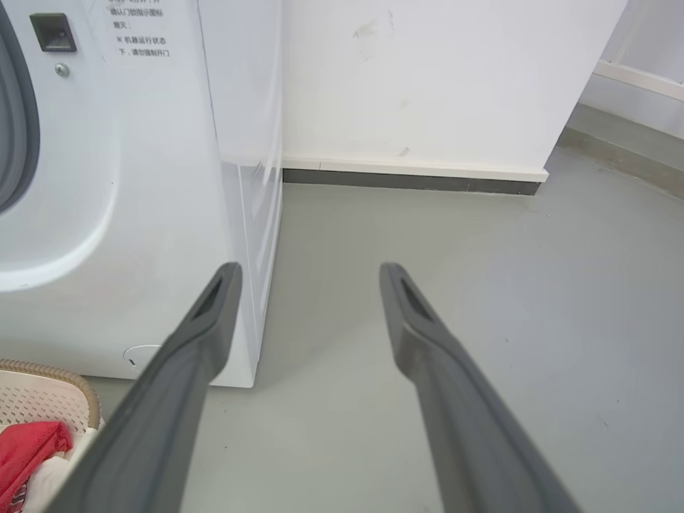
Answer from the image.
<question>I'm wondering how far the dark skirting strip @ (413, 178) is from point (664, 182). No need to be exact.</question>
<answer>77 cm</answer>
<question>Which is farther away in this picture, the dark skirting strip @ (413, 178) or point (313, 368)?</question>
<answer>The dark skirting strip @ (413, 178)</answer>
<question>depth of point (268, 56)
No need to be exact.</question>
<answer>48 cm</answer>
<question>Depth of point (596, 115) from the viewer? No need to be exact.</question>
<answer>130 cm</answer>
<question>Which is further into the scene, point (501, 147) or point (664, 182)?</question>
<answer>Point (664, 182)</answer>
